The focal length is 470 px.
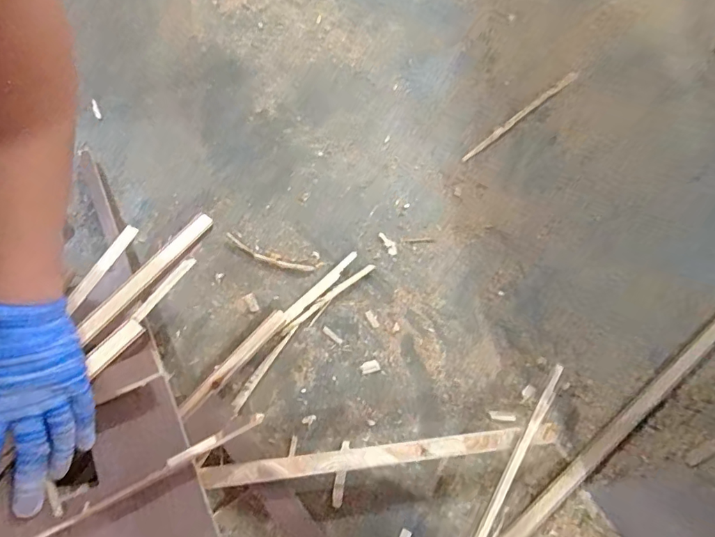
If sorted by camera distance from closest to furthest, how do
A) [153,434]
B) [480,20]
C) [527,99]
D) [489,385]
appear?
[153,434] → [489,385] → [527,99] → [480,20]

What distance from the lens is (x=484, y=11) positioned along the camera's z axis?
2.528 feet

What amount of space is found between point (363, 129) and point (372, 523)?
46.9 cm

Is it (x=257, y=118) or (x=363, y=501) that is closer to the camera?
(x=363, y=501)

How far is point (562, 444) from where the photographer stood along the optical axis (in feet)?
1.65

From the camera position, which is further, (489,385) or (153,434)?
(489,385)

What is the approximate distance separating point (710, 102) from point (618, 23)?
0.17 metres

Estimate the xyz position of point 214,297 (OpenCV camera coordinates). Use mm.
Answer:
(-163, 33, 514)

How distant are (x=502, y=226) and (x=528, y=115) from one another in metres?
0.18

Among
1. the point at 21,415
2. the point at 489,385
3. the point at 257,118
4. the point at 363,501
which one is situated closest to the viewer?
the point at 21,415

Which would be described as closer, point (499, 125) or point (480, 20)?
point (499, 125)

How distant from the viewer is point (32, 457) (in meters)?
0.32

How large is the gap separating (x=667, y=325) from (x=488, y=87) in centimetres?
37.7

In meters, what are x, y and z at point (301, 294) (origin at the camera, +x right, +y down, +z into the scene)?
(-0.065, 0.030, 0.521)

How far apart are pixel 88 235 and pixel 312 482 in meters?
0.38

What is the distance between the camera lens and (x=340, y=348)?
510mm

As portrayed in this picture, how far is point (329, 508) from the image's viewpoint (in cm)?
44.0

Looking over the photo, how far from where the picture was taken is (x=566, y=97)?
69.9cm

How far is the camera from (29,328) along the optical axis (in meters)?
0.33

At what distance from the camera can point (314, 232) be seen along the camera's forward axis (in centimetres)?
56.3

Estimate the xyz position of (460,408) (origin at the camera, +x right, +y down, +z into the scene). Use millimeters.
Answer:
(105, 147, 501)

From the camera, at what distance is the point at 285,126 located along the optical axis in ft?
2.02

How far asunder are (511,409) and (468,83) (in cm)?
44.4
